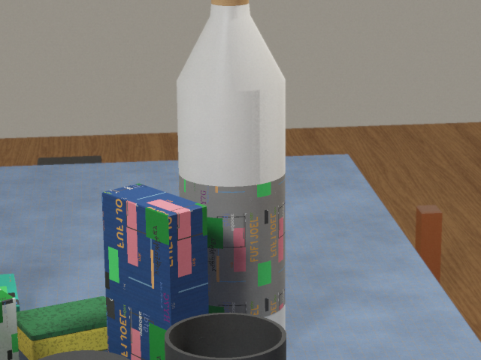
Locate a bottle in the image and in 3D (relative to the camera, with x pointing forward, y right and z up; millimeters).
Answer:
(236, 160), at (1066, -3, 15)

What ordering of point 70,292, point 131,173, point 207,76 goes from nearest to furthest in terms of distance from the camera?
point 207,76 < point 70,292 < point 131,173

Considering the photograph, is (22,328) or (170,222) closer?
(170,222)

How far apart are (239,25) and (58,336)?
0.987ft

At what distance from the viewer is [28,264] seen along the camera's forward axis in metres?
1.36

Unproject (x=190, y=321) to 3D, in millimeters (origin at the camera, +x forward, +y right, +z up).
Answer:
(945, -35, -99)

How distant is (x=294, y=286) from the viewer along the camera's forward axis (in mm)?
1294

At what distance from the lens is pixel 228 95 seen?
1.05m

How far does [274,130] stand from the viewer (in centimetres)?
107.7

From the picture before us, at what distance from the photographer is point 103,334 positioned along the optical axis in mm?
1142

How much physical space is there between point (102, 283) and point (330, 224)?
294mm

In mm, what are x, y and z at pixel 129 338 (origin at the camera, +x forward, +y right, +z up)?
(1053, -87, -124)

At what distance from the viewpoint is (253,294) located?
3.611 ft

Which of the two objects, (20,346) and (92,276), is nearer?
(20,346)

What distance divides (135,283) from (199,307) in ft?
0.17

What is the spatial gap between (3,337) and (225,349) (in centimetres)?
21.0

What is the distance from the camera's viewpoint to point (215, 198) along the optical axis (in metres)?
1.08

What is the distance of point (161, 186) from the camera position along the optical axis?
1.63m
